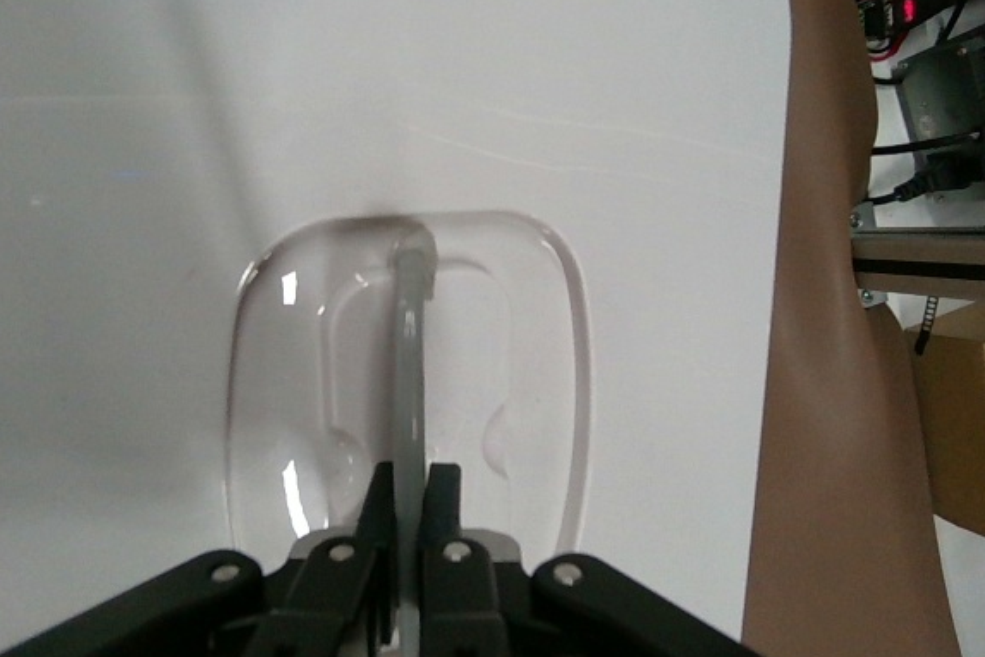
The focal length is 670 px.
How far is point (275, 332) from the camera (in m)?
0.15
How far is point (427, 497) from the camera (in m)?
0.14
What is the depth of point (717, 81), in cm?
17.4
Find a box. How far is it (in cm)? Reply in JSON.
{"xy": [958, 374], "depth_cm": 51.5}
